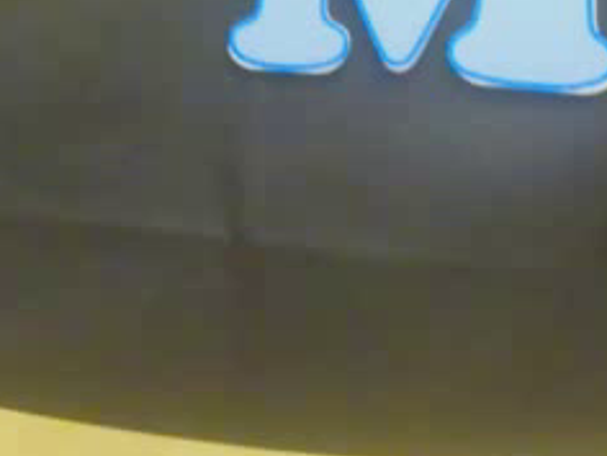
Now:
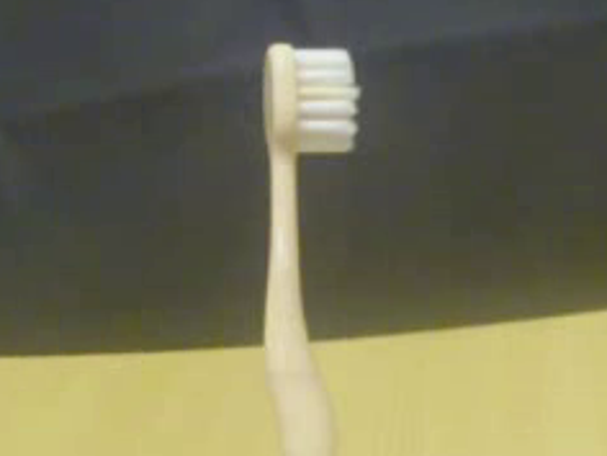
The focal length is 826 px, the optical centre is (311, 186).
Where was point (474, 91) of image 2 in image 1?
[343, 287]
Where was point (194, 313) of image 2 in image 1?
[84, 398]
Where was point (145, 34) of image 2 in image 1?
[113, 181]
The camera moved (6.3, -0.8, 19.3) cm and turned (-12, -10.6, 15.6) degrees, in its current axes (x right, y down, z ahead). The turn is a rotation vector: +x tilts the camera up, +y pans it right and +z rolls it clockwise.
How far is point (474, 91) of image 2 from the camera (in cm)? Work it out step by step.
Match in image 1: (343, 287)
Lens distortion: too large to triangulate
Depth by eye ≈ 57.1 cm
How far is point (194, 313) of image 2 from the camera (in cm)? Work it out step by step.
Match in image 1: (84, 398)
Lens distortion: too large to triangulate
Depth by eye ≈ 72.4 cm
